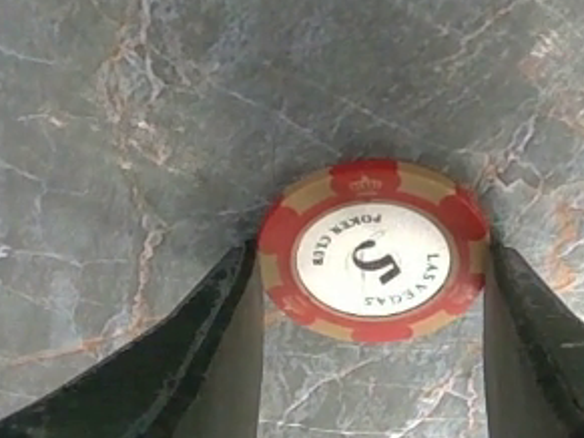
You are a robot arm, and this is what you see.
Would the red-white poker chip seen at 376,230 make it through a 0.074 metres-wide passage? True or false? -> true
